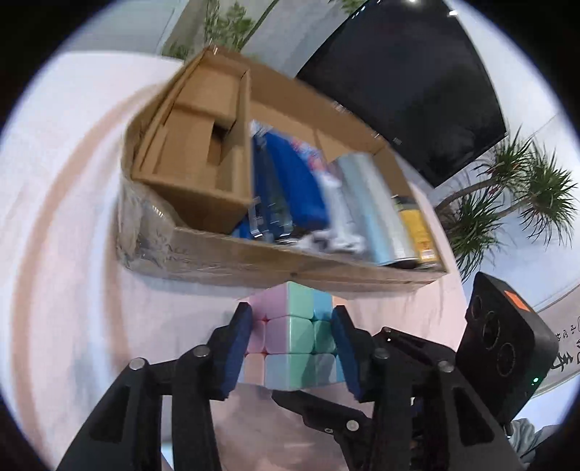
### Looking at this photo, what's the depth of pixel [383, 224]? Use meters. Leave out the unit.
0.249

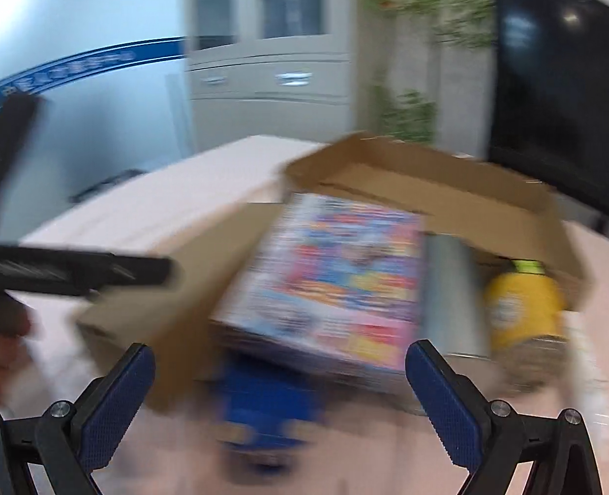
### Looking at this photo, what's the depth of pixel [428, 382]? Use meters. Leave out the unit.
0.089

